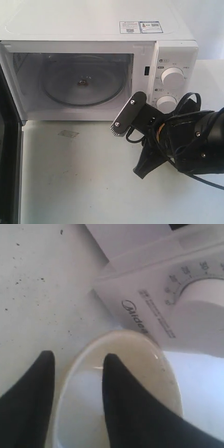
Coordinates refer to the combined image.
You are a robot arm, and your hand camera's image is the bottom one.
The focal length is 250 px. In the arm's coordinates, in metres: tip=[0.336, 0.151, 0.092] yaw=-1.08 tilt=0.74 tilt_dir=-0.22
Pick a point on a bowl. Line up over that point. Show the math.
Bowl: pixel (79, 402)
Going straight down, the gripper lands at: (25, 372)
Gap right in the picture: about 0.044 m
Gap up in the picture: about -0.024 m
Picture right, in the arm's axes = (cos(yaw), sin(yaw)) = (cos(-1.08), sin(-1.08)) = (0.471, -0.882)
Picture up, in the arm's axes = (-sin(yaw), cos(yaw)) = (0.882, 0.471)
Move = gap right * picture right + gap up * picture up = 0.044 * (0.471, -0.882) + (-0.024) * (0.882, 0.471) = (0.000, -0.050) m
Goal = tip + move = (0.336, 0.151) + (0.000, -0.050) = (0.336, 0.101) m
Length of the move = sqrt(0.000^2 + (-0.050)^2) = 0.050 m
Lined up before the move (within 0.02 m)? 0.050 >= 0.02, so no
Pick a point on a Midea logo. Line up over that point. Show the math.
Midea logo: pixel (136, 319)
Going straight down, the gripper lands at: (25, 372)
Gap right in the picture: about 0.070 m
Gap up in the picture: about 0.041 m
Picture right, in the arm's axes = (cos(yaw), sin(yaw)) = (cos(-1.08), sin(-1.08)) = (0.471, -0.882)
Picture up, in the arm's axes = (-sin(yaw), cos(yaw)) = (0.882, 0.471)
Move = gap right * picture right + gap up * picture up = 0.070 * (0.471, -0.882) + 0.041 * (0.882, 0.471) = (0.069, -0.042) m
Goal = tip + move = (0.336, 0.151) + (0.069, -0.042) = (0.405, 0.109) m
Length of the move = sqrt(0.069^2 + (-0.042)^2) = 0.081 m
Lined up before the move (within 0.02 m)? 0.081 >= 0.02, so no
